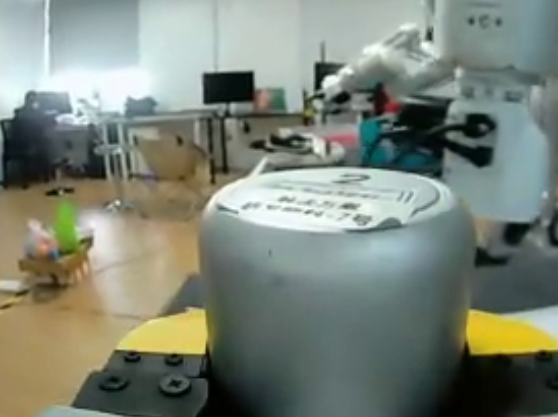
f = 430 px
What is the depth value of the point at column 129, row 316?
6.8 feet
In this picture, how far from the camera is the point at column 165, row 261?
9.0 feet
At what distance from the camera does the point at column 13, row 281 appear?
7.7 feet
